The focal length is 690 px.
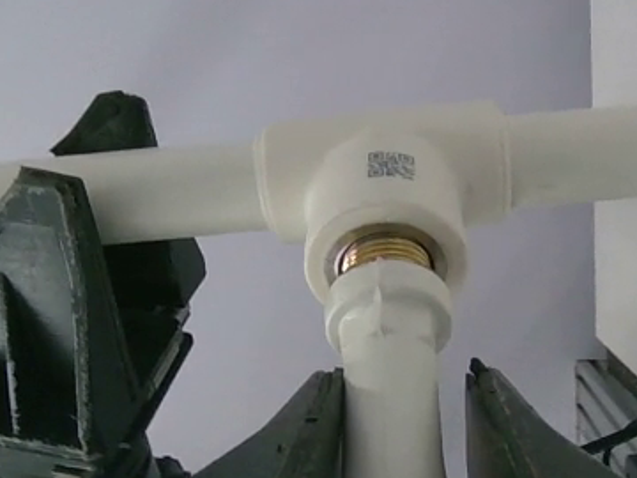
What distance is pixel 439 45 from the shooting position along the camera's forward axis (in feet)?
2.085

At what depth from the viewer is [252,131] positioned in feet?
2.205

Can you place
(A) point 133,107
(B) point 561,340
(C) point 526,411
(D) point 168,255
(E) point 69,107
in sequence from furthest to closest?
(E) point 69,107
(B) point 561,340
(D) point 168,255
(A) point 133,107
(C) point 526,411

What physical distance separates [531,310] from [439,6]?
0.294m

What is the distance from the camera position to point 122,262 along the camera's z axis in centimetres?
22.8

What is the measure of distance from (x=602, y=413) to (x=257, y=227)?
0.464m

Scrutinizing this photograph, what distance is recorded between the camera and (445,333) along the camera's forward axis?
0.139m

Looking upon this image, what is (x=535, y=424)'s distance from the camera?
9.9cm

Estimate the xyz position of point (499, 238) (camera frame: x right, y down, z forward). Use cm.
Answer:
(17.2, -0.1, 64.0)

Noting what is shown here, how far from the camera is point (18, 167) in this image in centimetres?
18.5

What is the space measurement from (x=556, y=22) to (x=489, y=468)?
0.601 m

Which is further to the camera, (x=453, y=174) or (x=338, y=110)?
(x=338, y=110)

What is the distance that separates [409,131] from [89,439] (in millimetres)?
117

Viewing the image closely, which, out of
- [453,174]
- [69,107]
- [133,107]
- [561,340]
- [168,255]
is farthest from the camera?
[69,107]

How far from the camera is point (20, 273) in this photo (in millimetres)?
180

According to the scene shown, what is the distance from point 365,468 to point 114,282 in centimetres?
14.7

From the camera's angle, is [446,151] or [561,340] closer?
[446,151]

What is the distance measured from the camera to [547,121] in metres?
0.175

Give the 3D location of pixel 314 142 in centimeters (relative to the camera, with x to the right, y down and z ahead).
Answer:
(-0.1, -2.3, 17.3)

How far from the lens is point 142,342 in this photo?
231mm

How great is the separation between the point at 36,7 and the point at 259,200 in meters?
0.606

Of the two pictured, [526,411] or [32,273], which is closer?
[526,411]

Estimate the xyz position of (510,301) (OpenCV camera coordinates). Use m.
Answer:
(0.184, 0.060, 0.644)
